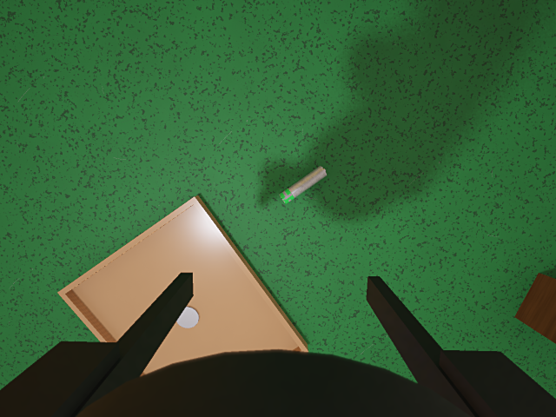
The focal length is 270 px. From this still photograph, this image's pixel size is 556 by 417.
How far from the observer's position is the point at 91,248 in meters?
0.25

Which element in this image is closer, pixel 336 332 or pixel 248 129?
pixel 248 129

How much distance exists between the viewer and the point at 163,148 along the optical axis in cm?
23.7

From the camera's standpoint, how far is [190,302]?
258 millimetres

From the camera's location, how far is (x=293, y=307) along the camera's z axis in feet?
0.86

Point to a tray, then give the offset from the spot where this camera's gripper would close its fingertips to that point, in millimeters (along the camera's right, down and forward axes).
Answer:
(216, 286), offset (-59, 36, 123)

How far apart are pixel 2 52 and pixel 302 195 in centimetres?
27.7

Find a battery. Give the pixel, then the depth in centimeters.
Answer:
(303,184), 23.2 centimeters

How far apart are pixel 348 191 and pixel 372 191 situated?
0.83 inches

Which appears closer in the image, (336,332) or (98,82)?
(98,82)

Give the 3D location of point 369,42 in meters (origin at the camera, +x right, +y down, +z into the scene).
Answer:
(0.076, -0.137, 0.223)

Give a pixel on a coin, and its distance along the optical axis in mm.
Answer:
(188, 318), 258 mm

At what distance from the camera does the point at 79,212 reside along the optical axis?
246mm

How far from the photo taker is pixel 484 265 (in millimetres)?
256

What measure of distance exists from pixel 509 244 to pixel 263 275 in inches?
9.12

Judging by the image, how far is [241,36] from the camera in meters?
0.22

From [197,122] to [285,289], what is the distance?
0.566 feet

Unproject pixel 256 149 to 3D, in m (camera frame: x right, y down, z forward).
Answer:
(-0.019, -0.051, 0.237)

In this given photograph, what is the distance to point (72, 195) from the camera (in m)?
0.24
